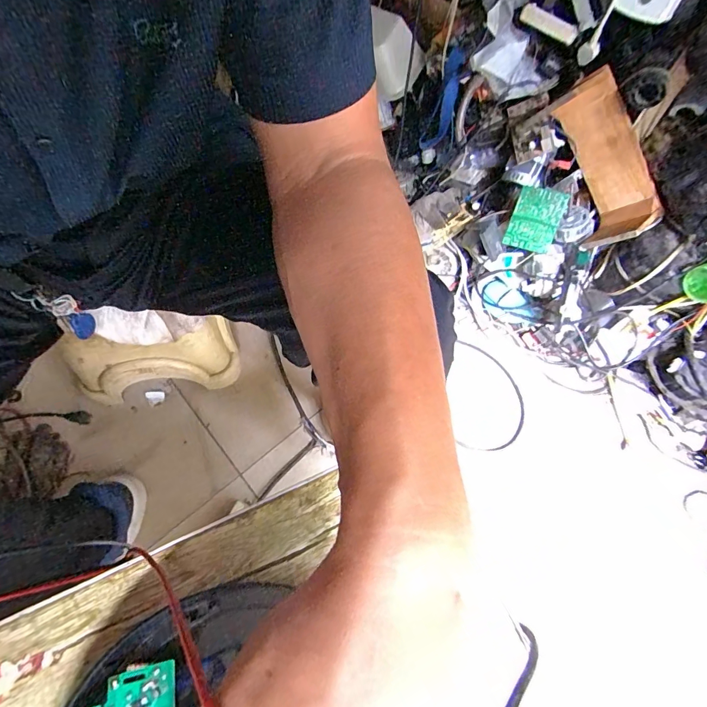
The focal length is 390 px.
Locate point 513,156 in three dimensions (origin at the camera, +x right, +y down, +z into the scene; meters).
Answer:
(0.333, -0.411, 0.819)

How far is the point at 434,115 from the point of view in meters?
0.847

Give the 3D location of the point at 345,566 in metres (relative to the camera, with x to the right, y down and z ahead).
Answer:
(-0.003, 0.065, 0.119)

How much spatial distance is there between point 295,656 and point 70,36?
1.532ft

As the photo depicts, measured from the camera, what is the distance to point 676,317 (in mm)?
794

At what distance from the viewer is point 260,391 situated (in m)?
0.811

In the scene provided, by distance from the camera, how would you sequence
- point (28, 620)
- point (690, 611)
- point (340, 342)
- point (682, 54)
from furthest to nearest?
point (690, 611)
point (682, 54)
point (28, 620)
point (340, 342)

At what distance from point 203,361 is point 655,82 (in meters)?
0.919

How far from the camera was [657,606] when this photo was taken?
2.497 feet

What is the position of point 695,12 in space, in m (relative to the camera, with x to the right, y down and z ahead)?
(0.536, -0.536, 0.617)

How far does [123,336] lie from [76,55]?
1.031 ft

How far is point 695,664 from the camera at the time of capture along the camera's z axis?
71.6 cm

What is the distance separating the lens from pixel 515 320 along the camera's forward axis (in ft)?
2.919

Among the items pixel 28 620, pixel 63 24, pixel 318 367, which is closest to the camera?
pixel 318 367

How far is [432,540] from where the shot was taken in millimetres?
120

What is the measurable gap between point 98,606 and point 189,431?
21.29 inches

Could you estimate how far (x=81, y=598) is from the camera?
0.818 ft

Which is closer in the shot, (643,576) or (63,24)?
(63,24)

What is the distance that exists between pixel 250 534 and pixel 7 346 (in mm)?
319

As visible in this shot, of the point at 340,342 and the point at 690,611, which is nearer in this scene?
the point at 340,342

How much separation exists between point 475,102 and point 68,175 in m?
0.789

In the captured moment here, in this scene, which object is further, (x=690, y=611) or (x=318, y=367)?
(x=690, y=611)

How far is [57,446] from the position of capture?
728 mm
